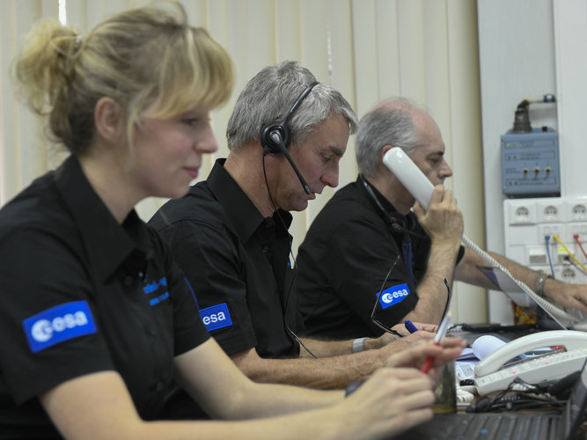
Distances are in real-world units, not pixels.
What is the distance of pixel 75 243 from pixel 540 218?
201cm

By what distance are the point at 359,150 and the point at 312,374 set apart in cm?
107

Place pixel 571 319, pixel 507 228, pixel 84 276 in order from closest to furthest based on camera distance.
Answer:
pixel 84 276 → pixel 571 319 → pixel 507 228

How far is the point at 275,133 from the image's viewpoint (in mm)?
1752

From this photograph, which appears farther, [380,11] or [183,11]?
[380,11]

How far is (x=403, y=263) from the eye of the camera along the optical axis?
2273 millimetres

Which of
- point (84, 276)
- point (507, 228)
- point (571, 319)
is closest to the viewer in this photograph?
point (84, 276)

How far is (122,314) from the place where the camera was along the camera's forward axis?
1.06 metres

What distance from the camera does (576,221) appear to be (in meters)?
2.63

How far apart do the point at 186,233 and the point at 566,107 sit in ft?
5.69

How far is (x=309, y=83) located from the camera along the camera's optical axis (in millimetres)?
1823

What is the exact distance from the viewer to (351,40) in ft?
9.51

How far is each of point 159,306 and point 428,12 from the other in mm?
2050

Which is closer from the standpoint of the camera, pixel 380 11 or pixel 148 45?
pixel 148 45

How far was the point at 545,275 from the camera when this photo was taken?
2.49 meters

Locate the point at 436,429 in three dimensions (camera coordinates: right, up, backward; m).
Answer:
(0.21, -0.31, -1.10)

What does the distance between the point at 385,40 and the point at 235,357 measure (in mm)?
1738

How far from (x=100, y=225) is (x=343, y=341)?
106 cm

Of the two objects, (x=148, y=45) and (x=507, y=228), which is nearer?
(x=148, y=45)

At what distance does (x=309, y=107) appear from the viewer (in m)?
1.81

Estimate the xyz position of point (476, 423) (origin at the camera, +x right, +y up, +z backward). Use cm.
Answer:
(28, -31, -114)

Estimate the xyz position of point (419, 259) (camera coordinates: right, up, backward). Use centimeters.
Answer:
(42, -13, -250)

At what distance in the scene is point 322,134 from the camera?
6.10ft
